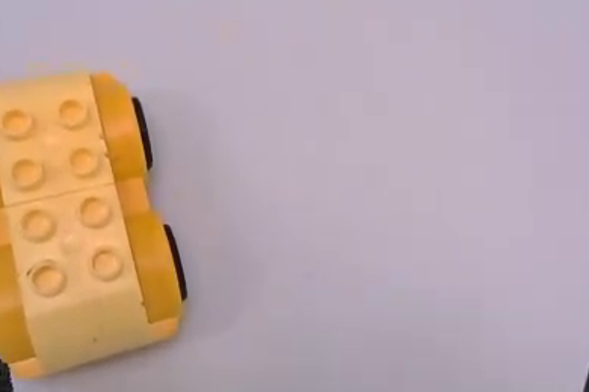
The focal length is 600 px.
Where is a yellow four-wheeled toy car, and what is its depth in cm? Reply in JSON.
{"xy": [68, 226], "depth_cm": 17.1}
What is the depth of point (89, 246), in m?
0.171
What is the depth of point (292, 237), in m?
0.227
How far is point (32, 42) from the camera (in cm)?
22.9
